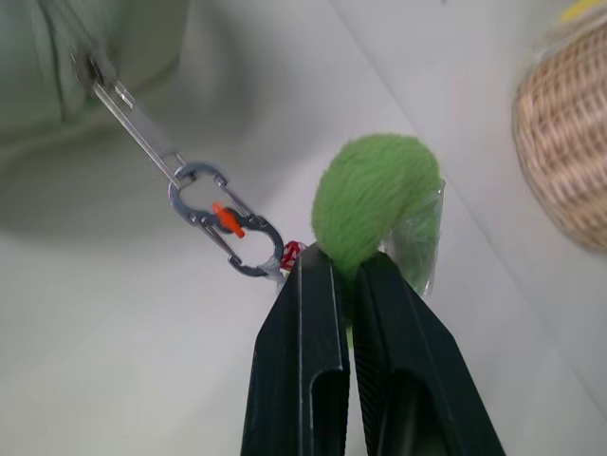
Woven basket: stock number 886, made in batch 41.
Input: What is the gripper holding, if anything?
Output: It is holding a fuzzy green object.
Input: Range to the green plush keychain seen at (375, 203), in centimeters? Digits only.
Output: 7.9
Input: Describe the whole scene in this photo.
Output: A dark gripper reaches over a pale surface and holds a fuzzy green object with some clear plastic beside it. Metal clips, one of them a grey double-loop carabiner with an orange piece in the middle, run toward a pale green fabric item in the upper left corner. A woven tan basket is partly visible on the right.
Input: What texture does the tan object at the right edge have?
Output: It has a woven, wicker-like texture.
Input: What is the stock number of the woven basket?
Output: Stock number 886
